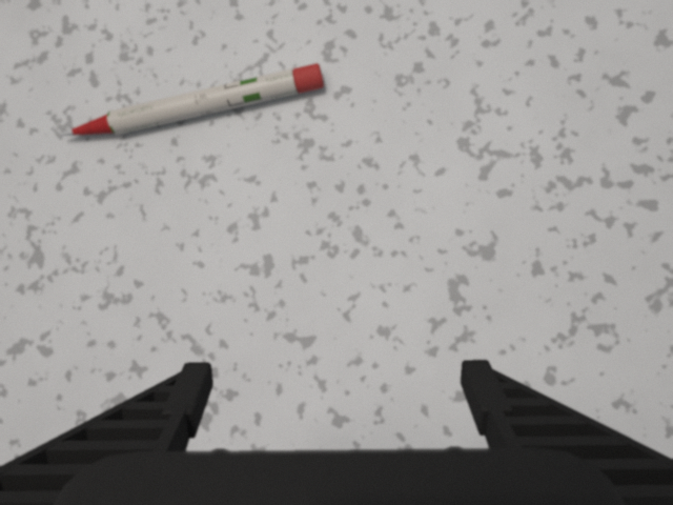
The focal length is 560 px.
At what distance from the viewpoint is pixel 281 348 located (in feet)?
0.911

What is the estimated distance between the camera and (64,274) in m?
0.299

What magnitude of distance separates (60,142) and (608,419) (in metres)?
0.317

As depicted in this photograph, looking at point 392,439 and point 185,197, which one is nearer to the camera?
point 392,439

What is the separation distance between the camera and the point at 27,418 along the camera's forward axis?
0.941 feet

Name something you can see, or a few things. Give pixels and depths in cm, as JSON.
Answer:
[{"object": "marker", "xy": [204, 101], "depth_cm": 29.3}]

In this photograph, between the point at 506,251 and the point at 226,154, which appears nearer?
the point at 506,251

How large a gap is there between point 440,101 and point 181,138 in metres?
0.140

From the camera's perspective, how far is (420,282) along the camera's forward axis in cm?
27.5

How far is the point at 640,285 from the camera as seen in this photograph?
263mm

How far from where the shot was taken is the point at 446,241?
0.277 m

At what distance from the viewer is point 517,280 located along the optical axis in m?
0.270

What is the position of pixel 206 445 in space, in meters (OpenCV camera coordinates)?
(-0.064, 0.095, 0.274)

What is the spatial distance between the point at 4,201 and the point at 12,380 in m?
0.098

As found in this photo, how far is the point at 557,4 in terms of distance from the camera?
29.2 centimetres

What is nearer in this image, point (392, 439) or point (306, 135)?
point (392, 439)

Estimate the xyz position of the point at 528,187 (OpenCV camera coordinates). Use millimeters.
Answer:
(95, -32, 277)

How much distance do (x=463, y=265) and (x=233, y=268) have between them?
0.381 feet
